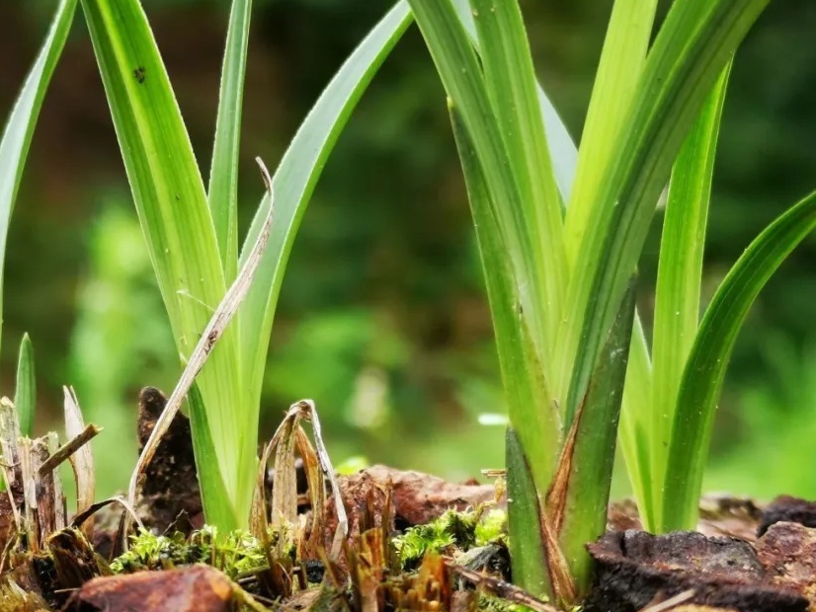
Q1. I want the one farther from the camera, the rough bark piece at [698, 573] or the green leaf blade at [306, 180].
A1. green leaf blade

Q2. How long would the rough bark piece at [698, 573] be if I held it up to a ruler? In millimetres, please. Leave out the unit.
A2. 45

